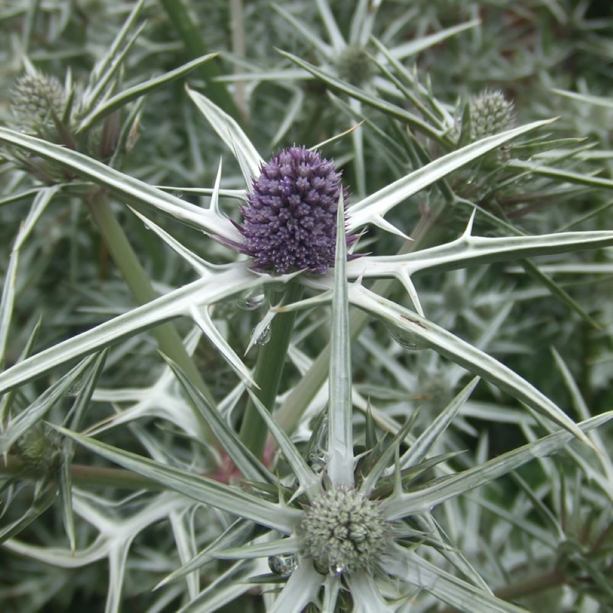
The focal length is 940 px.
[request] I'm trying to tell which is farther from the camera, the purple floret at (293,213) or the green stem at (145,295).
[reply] The green stem
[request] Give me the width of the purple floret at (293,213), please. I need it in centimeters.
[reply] Approx. 1.3 cm
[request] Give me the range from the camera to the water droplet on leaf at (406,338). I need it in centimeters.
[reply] Approx. 9.9 cm
